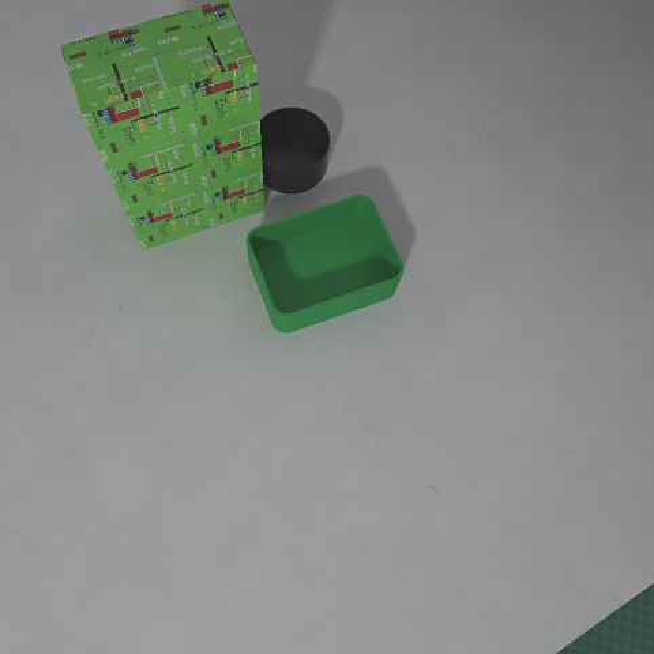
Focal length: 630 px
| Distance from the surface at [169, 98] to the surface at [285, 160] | 18.1 centimetres |
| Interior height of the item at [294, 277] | 3.2 centimetres |
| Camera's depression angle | 69 deg |
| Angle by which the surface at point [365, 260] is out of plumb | 90 deg |
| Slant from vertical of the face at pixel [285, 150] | 90 deg |
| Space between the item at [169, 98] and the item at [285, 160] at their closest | 0.5 centimetres |
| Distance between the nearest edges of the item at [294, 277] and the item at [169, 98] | 3.0 centimetres |
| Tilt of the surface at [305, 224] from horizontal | 90 deg |
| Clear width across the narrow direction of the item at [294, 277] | 7.1 centimetres |
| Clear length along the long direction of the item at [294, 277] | 9.7 centimetres |
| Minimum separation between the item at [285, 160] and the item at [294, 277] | 3.6 centimetres |
